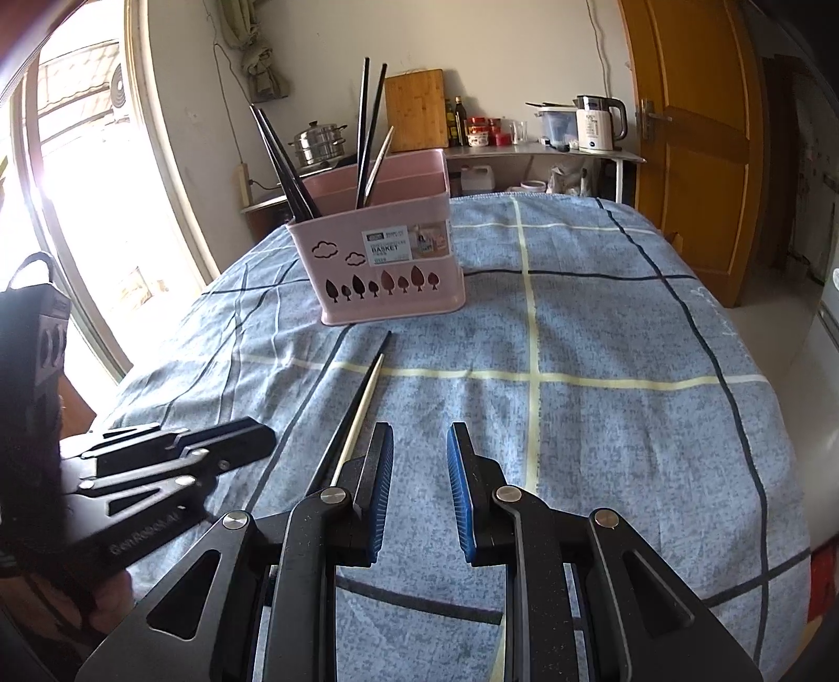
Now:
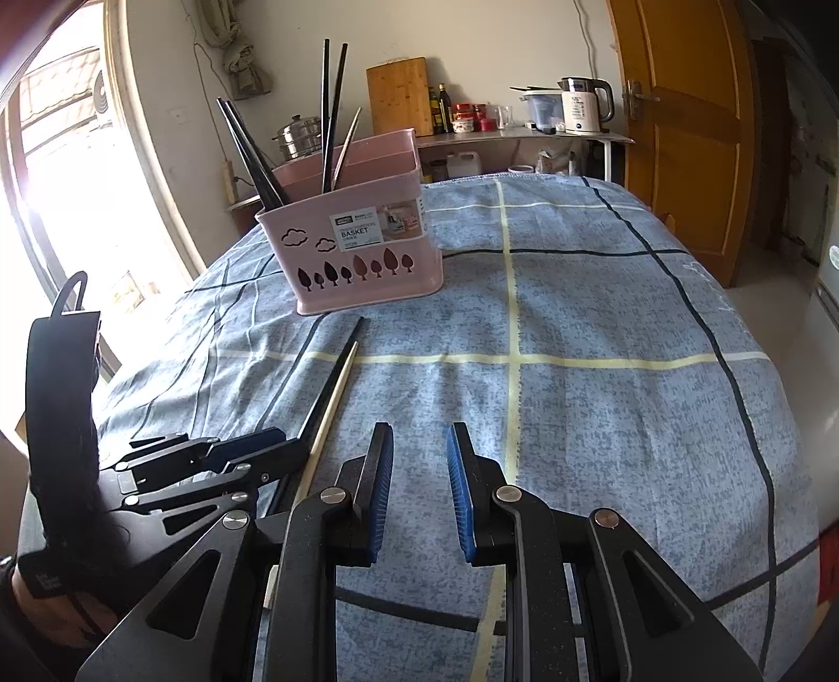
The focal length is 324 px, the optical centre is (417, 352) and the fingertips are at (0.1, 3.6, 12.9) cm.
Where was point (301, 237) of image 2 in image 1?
[332, 250]
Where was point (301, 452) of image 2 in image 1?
[332, 458]
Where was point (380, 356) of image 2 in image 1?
[407, 370]
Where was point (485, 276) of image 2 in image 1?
[506, 296]
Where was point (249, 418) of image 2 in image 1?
[277, 423]
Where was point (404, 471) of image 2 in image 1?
[433, 479]
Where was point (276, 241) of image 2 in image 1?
[306, 252]
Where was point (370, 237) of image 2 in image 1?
[399, 254]
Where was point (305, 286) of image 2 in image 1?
[332, 297]
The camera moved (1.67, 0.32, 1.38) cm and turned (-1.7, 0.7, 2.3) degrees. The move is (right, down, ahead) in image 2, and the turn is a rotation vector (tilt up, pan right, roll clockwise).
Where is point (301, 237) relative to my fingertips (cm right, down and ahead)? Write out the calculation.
Same point in image 1: (332, 250)
Lens distortion: too large to triangulate
Estimated depth ~ 25.3 cm
Right of the camera ~ -10.0 cm
Down from the camera ~ -9.8 cm
Offset = (right, down, depth) - fingertips = (-10.0, -9.8, 25.3) - (0.1, 3.6, 12.9) = (-10.1, -13.4, 12.4) cm
Would closing now pinch that exact spot? no
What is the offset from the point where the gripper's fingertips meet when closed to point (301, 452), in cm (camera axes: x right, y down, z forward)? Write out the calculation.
Same point in image 1: (332, 458)
Lens distortion: too large to triangulate
Estimated depth ~ 17.5 cm
Right of the camera ~ -6.8 cm
Down from the camera ~ 5.9 cm
Offset = (right, down, depth) - fingertips = (-6.8, 5.9, 17.5) - (0.1, 3.6, 12.9) = (-6.9, 2.3, 4.6) cm
Would closing now pinch that exact spot? no
